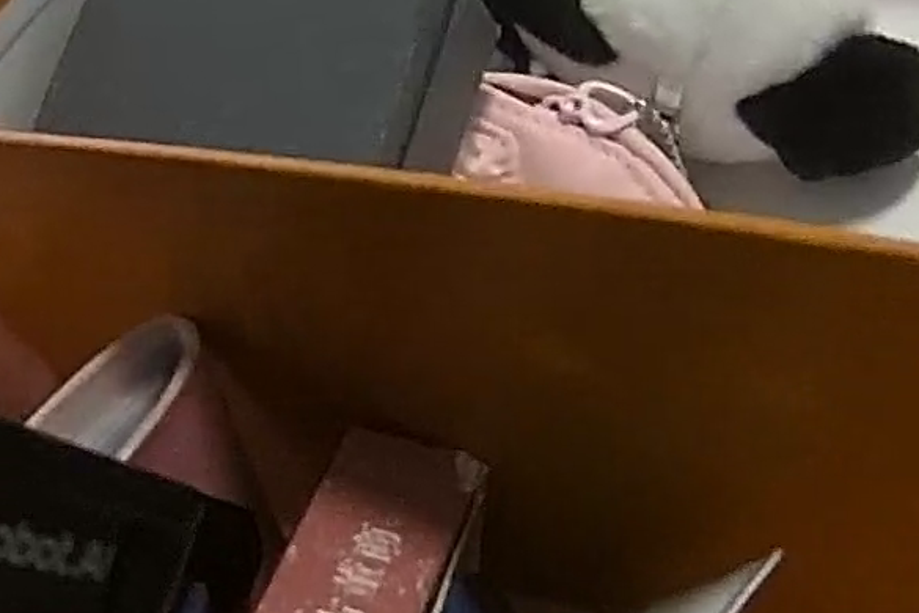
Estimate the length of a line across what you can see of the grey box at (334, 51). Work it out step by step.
Physical span ≈ 8.1 cm
Opposite edges: (74, 26), (487, 67)
Span in pixels = √((487 - 74)² + (67 - 26)²) = 415 px
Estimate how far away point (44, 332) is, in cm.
22.3
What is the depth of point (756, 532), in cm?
15.8
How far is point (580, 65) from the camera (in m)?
0.248
